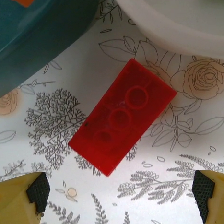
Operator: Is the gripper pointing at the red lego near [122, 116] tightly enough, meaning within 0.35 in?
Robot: no
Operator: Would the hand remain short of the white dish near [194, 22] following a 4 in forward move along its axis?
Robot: no
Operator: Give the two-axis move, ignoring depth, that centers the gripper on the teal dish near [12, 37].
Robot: left: 1.5 in, then up: 2.6 in
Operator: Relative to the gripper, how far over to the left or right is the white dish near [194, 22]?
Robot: right: 1.7 in
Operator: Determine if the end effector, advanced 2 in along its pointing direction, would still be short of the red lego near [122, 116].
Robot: no
